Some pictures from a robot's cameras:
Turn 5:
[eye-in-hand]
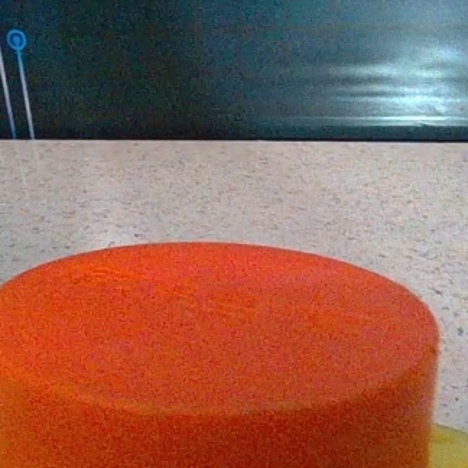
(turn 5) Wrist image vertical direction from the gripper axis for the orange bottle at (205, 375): Up.
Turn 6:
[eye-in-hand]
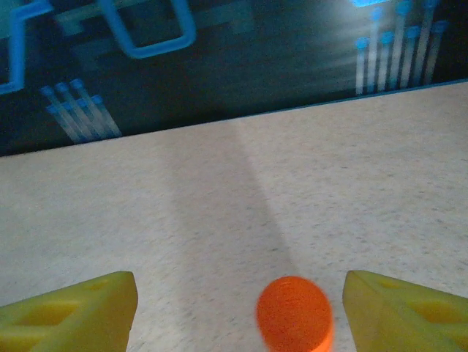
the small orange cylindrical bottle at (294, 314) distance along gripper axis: 2.3 inches.
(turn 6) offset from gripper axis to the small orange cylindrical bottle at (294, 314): 1.5 inches to the right, 3.4 inches down.
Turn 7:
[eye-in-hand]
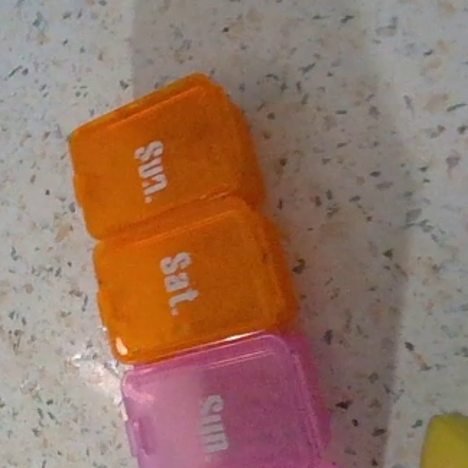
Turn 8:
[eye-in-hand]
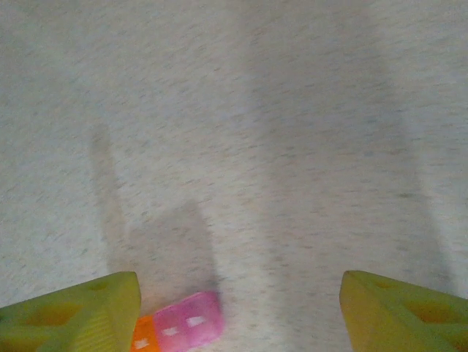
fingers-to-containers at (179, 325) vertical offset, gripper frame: 5.9 inches down.
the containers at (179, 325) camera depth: 9.7 inches.
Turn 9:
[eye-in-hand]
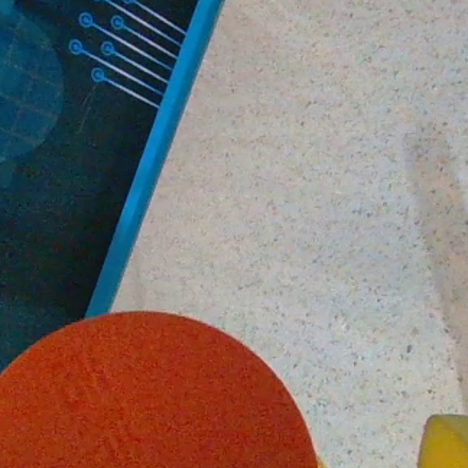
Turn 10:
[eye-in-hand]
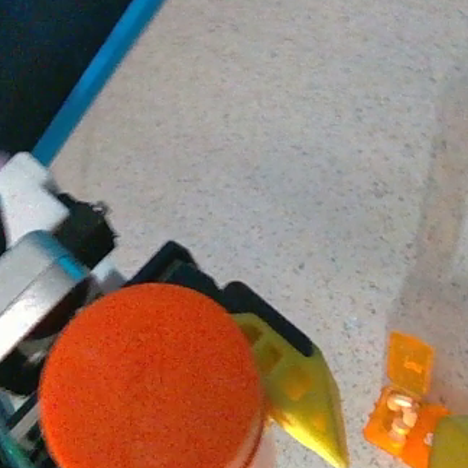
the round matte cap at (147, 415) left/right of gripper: Left.
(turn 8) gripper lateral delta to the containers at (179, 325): 2.0 inches to the left.
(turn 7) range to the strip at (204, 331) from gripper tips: 1.1 inches.
